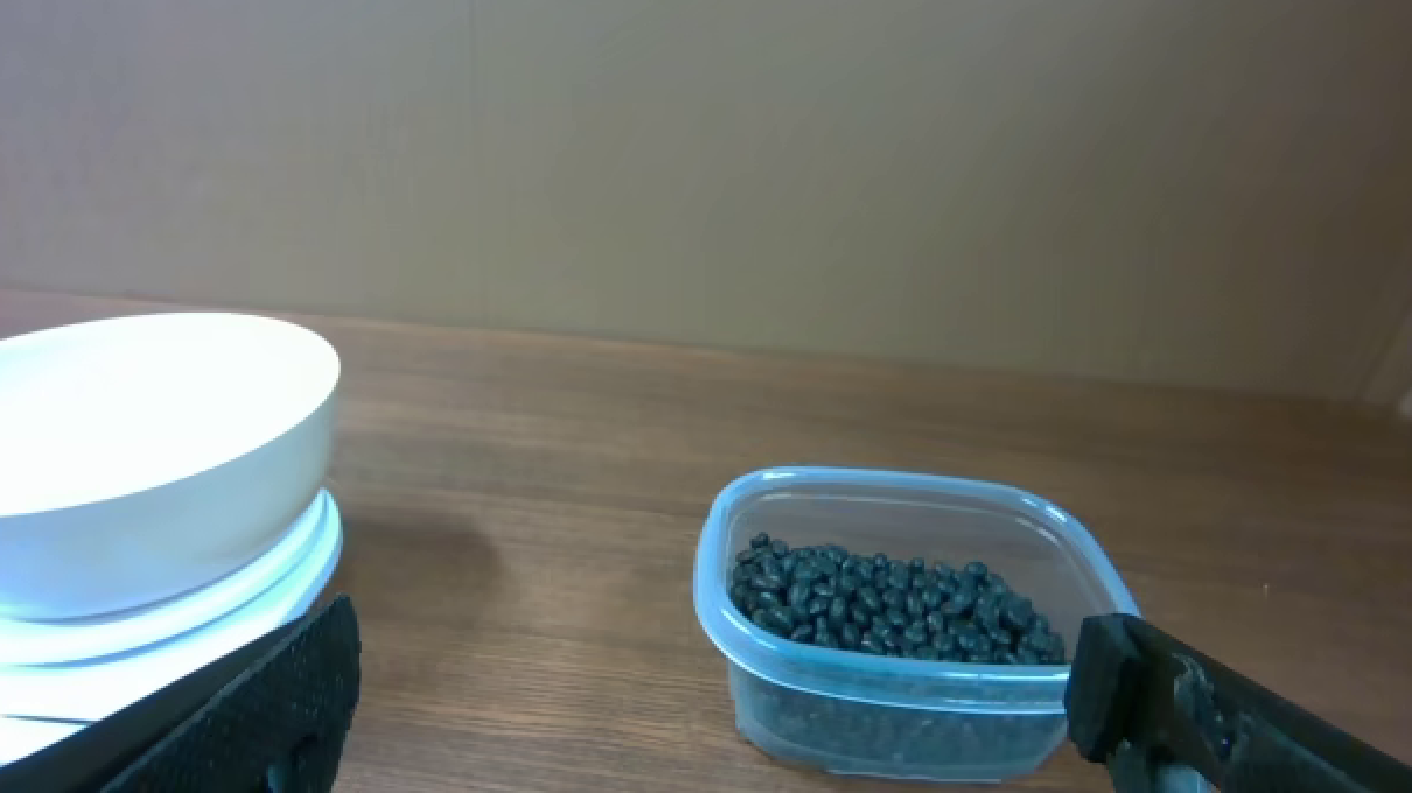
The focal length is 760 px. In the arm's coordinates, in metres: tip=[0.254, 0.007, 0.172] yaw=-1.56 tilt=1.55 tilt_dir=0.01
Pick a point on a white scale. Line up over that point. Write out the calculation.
White scale: at (73, 668)
Where the gripper would land: below the image
Gap right in the image ≈ -0.228 m
Gap up in the image ≈ 0.127 m
Image right, in the arm's axes = (cos(yaw), sin(yaw)) = (cos(-1.56), sin(-1.56)) = (0.011, -1.000)
Image up, in the arm's axes = (-sin(yaw), cos(yaw)) = (1.000, 0.011)
Move = gap right × image right + gap up × image up = -0.228 × (0.011, -1.000) + 0.127 × (1.000, 0.011) = (0.124, 0.229) m
Target = tip + move = (0.254, 0.007) + (0.124, 0.229) = (0.378, 0.236) m
Length of the move = √(0.124² + 0.229²) = 0.260 m
Lined up to begin with (within 0.02 m)? 0.260 ≥ 0.02, so no
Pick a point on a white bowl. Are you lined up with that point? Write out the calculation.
White bowl: at (162, 411)
Where the gripper would land: below the image
Gap right in the image ≈ -0.268 m
Gap up in the image ≈ 0.248 m
Image right, in the arm's axes = (cos(yaw), sin(yaw)) = (cos(-1.56), sin(-1.56)) = (0.011, -1.000)
Image up, in the arm's axes = (-sin(yaw), cos(yaw)) = (1.000, 0.011)
Move = gap right × image right + gap up × image up = -0.268 × (0.011, -1.000) + 0.248 × (1.000, 0.011) = (0.245, 0.271) m
Target = tip + move = (0.254, 0.007) + (0.245, 0.271) = (0.499, 0.278) m
Length of the move = √(0.245² + 0.271²) = 0.365 m
Lined up (within 0.02 m)? 0.365 ≥ 0.02, so no
